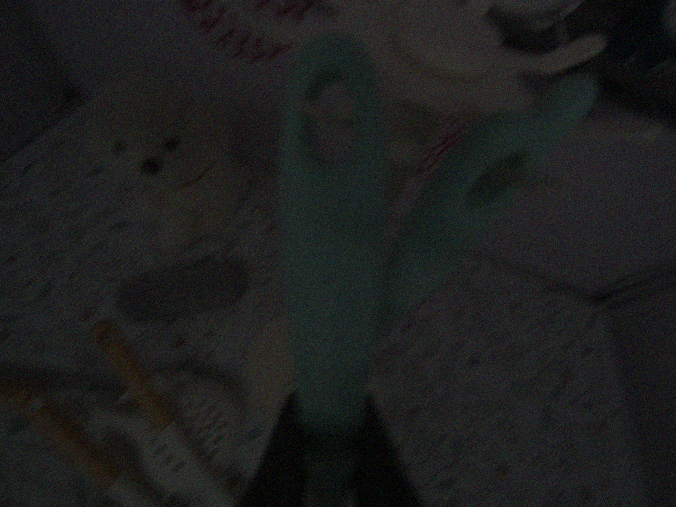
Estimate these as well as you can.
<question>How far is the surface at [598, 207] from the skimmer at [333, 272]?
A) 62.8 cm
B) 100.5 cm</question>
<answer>A</answer>
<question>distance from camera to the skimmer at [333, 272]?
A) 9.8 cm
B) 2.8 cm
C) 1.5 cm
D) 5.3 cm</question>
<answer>D</answer>
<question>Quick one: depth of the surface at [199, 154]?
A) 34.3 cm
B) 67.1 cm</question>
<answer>A</answer>
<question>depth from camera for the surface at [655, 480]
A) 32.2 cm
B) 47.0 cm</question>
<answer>B</answer>
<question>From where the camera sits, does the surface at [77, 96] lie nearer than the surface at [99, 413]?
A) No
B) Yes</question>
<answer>A</answer>
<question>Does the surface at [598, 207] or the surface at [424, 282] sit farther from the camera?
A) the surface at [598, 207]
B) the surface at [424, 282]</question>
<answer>A</answer>
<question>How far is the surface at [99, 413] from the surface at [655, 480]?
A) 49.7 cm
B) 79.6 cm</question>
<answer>B</answer>
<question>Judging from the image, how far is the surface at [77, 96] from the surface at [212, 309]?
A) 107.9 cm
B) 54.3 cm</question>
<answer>B</answer>
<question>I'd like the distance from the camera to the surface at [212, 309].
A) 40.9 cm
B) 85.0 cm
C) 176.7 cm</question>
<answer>A</answer>
